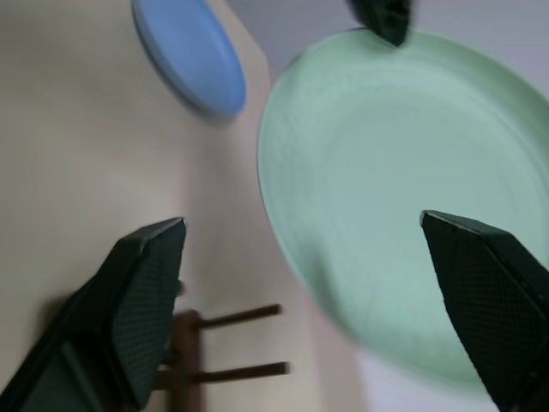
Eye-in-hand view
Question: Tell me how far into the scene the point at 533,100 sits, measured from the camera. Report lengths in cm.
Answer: Looks like 20.4 cm.

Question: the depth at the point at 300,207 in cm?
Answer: It's about 16.0 cm away.

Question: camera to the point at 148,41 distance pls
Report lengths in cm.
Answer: Around 33.1 cm.

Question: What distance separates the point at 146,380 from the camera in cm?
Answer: 7.0 cm.

